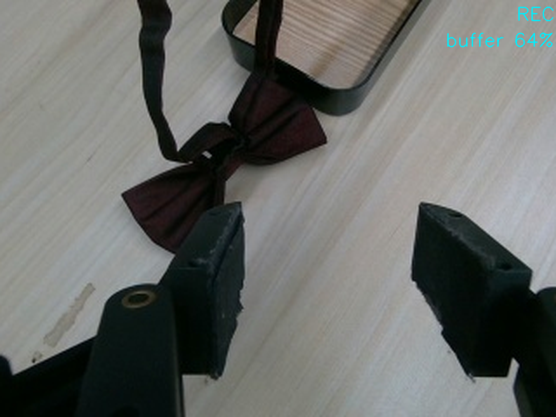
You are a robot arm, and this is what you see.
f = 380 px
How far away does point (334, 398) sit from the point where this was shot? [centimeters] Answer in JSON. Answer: {"estimate_cm": 19.6}
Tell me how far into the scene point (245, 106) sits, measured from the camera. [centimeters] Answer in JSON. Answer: {"estimate_cm": 20.0}
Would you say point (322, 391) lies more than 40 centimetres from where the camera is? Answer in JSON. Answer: {"estimate": false}
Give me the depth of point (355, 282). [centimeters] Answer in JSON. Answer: {"estimate_cm": 21.0}
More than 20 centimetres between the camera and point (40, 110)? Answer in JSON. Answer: {"estimate": true}
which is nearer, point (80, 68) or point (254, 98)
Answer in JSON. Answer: {"estimate": "point (254, 98)"}
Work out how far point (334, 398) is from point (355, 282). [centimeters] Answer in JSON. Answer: {"estimate_cm": 6.2}
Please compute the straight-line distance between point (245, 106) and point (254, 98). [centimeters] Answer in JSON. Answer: {"estimate_cm": 0.7}
